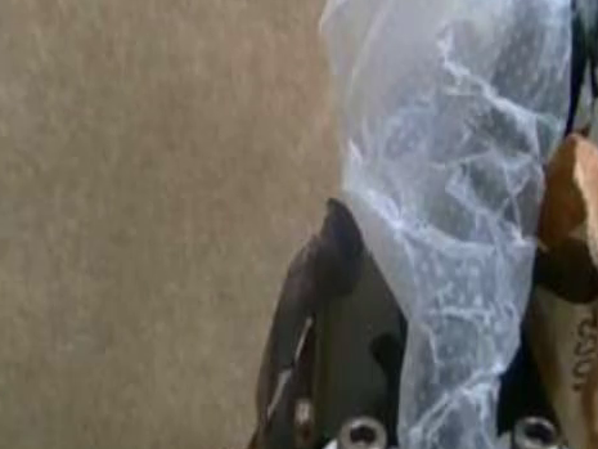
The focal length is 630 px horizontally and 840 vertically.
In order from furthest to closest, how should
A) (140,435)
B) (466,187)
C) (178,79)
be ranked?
(178,79) → (140,435) → (466,187)

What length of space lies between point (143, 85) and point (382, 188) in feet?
1.504

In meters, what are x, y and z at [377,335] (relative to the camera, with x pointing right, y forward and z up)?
(0.017, 0.129, -0.017)

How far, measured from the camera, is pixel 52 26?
0.542 metres

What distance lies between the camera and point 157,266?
49.5 cm

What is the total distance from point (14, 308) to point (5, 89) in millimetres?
138

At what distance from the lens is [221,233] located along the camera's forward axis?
0.527 meters

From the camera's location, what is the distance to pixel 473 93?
0.121 meters

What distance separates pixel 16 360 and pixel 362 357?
36.8 centimetres

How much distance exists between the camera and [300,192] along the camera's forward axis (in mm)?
574

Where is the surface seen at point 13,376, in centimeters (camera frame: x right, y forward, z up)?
(-18.9, 42.8, -7.7)

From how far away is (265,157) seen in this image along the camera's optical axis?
0.574 meters

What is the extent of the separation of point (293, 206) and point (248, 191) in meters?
0.042

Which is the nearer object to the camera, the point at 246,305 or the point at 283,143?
the point at 246,305

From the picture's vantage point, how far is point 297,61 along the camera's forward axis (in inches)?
24.92

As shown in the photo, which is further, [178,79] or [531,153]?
[178,79]

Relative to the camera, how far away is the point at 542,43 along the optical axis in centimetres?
12.0

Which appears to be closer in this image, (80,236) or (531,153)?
(531,153)

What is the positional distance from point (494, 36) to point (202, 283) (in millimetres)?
403

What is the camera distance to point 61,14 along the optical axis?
1.803 ft

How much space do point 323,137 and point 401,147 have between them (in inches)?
19.10

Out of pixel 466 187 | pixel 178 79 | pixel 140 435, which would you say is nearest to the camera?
pixel 466 187

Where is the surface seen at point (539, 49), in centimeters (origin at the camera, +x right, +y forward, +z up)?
(4.7, 12.0, 2.5)
